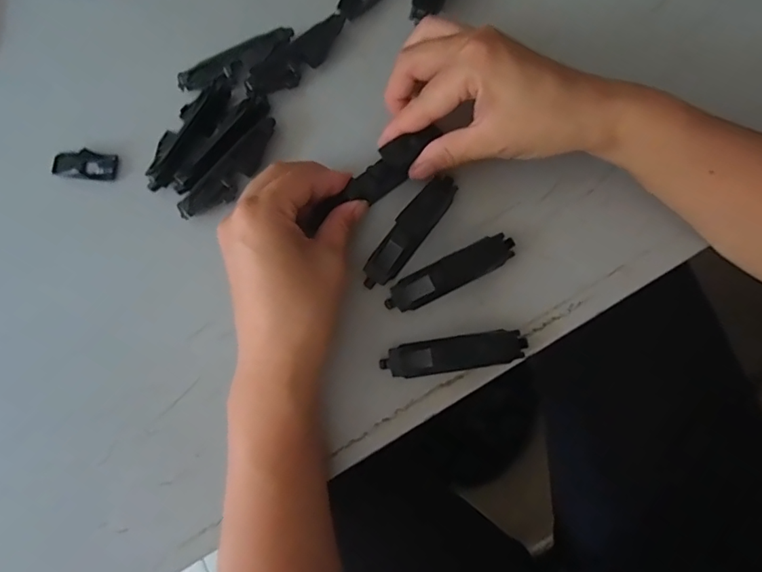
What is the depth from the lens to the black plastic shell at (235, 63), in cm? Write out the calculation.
Opposite edges: (179, 87), (293, 35)
Real span across the line of sight ~ 8.2 cm
Apparent span = sqrt((293 - 179)**2 + (87 - 35)**2) = 125 px
Focal length ~ 520 px
Distance = focal length * real span / apparent span = 520 * 8.2 / 125 = 34.1 cm
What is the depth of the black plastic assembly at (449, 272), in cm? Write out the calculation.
Opposite edges: (385, 306), (513, 241)
Real span across the line of sight ~ 8.5 cm
Apparent span = sqrt((513 - 385)**2 + (306 - 241)**2) = 144 px
Distance = focal length * real span / apparent span = 520 * 8.5 / 144 = 30.7 cm
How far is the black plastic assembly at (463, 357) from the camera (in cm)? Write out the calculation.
Opposite edges: (379, 365), (527, 343)
Real span across the line of sight ~ 8.6 cm
Apparent span = sqrt((527 - 379)**2 + (365 - 343)**2) = 150 px
Distance = focal length * real span / apparent span = 520 * 8.6 / 150 = 29.8 cm
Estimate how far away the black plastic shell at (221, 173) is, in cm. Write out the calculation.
Opposite edges: (275, 120), (181, 217)
Real span across the line of sight ~ 8.4 cm
Apparent span = sqrt((275 - 181)**2 + (217 - 120)**2) = 135 px
Distance = focal length * real span / apparent span = 520 * 8.4 / 135 = 32.4 cm
